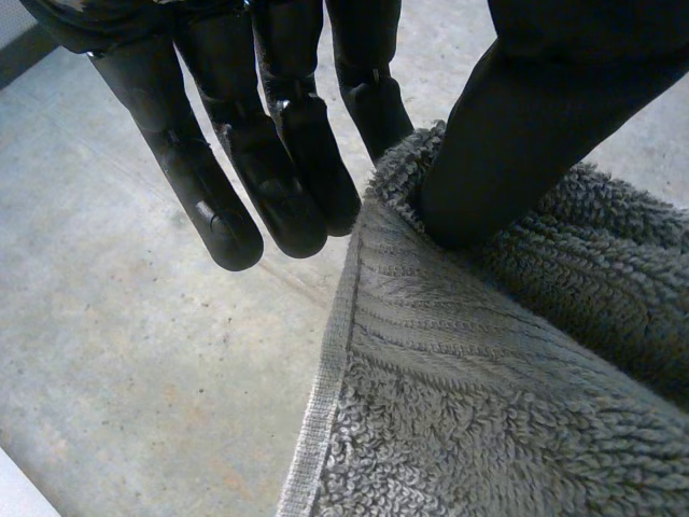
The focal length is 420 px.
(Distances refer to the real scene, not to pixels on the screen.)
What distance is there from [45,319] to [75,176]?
0.37 metres

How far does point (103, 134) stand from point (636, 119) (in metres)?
1.32

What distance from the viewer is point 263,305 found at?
33.96 inches

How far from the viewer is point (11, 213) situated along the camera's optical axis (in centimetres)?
102.4

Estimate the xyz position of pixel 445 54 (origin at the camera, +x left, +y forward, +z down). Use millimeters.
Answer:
(-258, 1088, -538)

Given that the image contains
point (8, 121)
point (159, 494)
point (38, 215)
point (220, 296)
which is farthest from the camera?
point (8, 121)

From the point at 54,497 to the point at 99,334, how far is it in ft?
0.97

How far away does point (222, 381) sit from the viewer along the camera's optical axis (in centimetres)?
80.7

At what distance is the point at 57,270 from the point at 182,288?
310mm

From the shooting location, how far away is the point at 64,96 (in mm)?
1176

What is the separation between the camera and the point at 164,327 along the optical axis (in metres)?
0.86

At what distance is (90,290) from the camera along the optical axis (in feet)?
3.02

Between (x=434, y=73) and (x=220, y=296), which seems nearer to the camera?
(x=220, y=296)

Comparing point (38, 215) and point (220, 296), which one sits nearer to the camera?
point (220, 296)

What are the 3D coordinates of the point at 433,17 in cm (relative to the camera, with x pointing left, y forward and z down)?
(-24.0, 114.7, -66.8)

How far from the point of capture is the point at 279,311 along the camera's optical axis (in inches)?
33.61

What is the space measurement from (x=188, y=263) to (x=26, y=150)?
611 millimetres

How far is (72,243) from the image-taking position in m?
0.97

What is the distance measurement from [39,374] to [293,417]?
1.761 feet

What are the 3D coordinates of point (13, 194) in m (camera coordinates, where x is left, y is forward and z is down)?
(0.832, 1.049, -0.170)

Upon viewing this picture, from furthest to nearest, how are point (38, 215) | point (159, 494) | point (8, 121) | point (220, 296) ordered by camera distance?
1. point (8, 121)
2. point (38, 215)
3. point (220, 296)
4. point (159, 494)

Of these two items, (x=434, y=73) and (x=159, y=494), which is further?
(x=434, y=73)

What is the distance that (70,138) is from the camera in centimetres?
111.0
